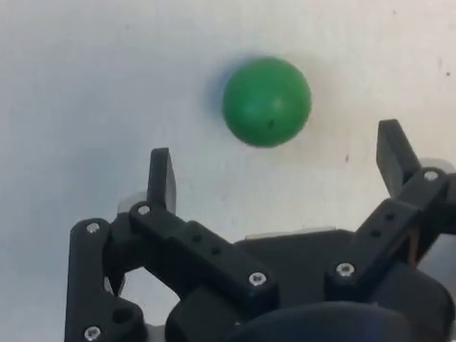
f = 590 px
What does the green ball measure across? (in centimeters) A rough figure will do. Roughly 4 cm.
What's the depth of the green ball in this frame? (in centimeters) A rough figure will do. Roughly 28 cm.
